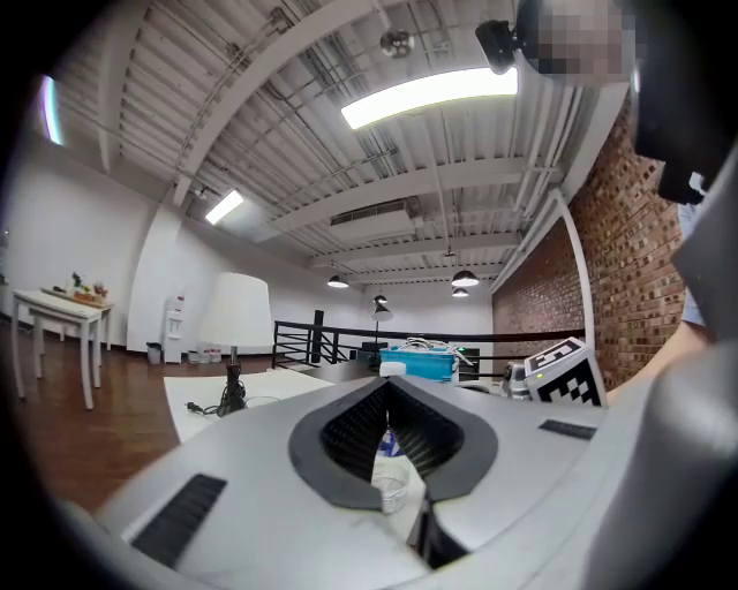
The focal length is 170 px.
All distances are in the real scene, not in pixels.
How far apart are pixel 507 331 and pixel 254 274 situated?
249.28 inches

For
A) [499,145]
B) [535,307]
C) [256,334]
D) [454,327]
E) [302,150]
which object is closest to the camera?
[256,334]

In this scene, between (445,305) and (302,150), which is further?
(445,305)

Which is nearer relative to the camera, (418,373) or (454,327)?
(418,373)

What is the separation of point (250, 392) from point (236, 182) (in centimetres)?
319.7

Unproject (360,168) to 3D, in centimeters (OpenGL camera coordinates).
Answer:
(-32.2, 159.1, -201.7)

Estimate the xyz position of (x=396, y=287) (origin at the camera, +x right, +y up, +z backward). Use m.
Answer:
(0.413, 0.050, -6.168)

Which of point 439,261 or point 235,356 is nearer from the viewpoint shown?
point 235,356

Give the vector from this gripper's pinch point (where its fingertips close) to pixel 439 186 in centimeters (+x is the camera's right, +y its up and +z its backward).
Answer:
(62.4, 123.5, -166.5)

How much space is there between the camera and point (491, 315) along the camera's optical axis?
4932 mm

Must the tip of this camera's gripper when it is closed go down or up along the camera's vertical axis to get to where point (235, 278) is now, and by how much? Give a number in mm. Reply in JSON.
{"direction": "up", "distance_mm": 79}

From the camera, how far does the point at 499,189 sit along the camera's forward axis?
2062 millimetres

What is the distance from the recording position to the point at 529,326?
2683 millimetres

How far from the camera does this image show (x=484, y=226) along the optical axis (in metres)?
3.05

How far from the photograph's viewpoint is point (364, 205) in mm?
2301

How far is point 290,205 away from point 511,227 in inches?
168.03

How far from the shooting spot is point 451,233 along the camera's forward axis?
11.285 feet

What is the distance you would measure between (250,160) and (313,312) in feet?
13.75

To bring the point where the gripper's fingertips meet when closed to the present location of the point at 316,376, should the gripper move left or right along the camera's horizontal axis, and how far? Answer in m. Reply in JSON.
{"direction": "left", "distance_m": 0.368}

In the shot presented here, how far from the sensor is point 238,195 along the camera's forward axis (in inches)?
62.76

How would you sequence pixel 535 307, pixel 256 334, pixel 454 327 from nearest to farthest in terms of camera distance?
pixel 256 334
pixel 535 307
pixel 454 327

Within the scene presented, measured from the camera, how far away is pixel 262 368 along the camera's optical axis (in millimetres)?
2722

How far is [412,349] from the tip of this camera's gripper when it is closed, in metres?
0.98

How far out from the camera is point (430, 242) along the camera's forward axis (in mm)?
3768

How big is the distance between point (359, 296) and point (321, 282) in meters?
1.36

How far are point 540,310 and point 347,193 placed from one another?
363.4 cm

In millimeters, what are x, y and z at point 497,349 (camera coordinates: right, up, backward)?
(3504, -1900, -4688)
